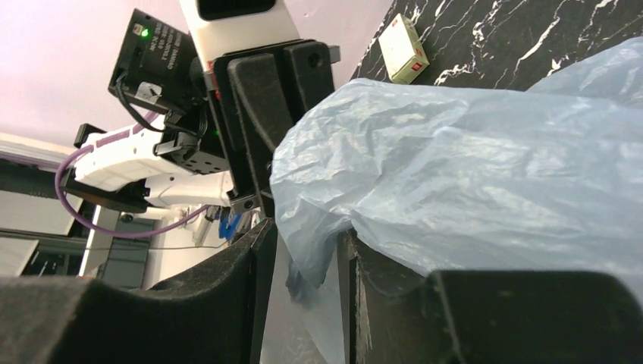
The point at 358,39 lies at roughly 0.707 m from the camera.
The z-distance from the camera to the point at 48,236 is 3.016 m.
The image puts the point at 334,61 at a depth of 0.194 m.
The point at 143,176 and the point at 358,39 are 0.524 m apart.
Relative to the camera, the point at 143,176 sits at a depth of 0.403 m.
